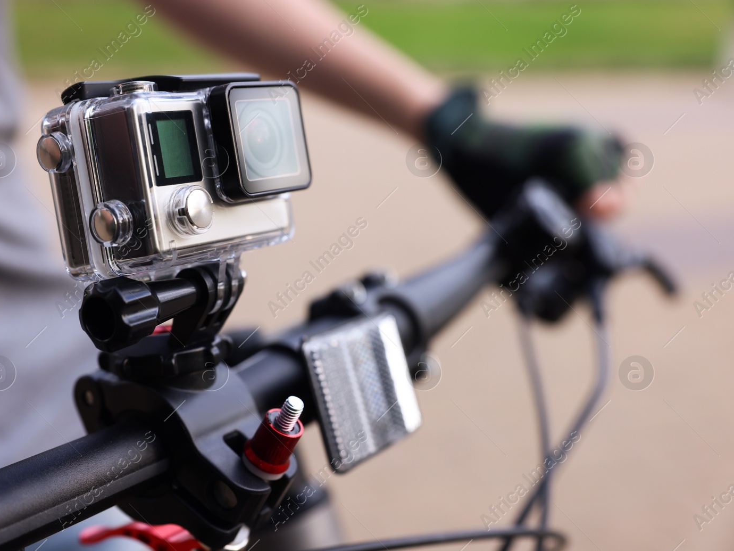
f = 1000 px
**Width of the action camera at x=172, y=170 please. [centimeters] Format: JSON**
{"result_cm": 7}

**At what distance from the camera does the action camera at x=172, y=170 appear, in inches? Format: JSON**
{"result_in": 11}

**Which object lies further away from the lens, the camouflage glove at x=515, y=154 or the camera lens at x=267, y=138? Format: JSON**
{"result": "camouflage glove"}

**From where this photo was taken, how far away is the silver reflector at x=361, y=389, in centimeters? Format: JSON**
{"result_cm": 36}

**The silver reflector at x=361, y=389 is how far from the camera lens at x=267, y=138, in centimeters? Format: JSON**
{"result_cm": 11}

